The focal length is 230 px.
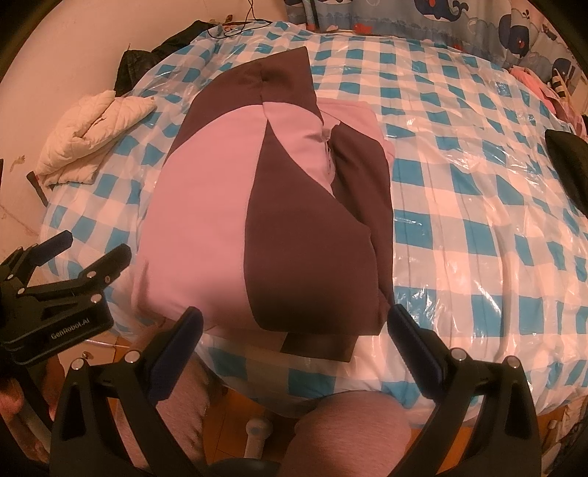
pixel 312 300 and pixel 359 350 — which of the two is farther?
pixel 359 350

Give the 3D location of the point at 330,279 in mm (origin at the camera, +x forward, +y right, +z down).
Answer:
(134, 22, 20)

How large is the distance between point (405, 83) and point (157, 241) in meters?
0.696

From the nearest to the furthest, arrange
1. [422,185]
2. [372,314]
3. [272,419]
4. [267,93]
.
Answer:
[372,314] < [267,93] < [422,185] < [272,419]

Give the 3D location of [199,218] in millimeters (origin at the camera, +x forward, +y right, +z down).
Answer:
(169, -76, -22)

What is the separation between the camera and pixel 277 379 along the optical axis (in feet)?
0.812

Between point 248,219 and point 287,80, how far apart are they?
0.553ft

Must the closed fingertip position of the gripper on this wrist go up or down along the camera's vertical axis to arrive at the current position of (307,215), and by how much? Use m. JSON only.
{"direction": "up", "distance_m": 0.057}

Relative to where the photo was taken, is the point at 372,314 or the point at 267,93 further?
the point at 267,93

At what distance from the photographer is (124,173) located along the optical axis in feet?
1.262

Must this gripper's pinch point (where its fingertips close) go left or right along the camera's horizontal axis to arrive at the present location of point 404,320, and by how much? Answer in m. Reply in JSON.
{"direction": "right", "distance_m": 0.050}

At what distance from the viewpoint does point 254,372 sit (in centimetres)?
25.6

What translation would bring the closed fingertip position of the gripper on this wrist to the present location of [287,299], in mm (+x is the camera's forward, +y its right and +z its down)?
(8, -5, -3)

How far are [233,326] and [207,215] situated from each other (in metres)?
0.087

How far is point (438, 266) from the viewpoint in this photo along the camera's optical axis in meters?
0.250

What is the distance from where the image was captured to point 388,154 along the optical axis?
27.0cm

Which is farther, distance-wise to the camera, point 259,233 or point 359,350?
point 359,350

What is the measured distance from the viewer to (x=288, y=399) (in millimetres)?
257

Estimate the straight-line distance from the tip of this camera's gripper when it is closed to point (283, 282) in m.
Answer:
0.018

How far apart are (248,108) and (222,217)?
0.125 m

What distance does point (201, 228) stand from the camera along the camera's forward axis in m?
0.166

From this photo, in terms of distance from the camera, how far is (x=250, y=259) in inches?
5.78

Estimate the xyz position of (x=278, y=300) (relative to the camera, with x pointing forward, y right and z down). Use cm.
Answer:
(13.8, -1.0, 3.4)

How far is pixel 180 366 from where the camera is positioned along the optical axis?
0.079 meters

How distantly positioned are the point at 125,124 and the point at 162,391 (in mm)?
591

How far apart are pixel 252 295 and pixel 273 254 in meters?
0.030

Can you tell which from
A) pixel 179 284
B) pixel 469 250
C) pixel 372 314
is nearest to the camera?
pixel 372 314
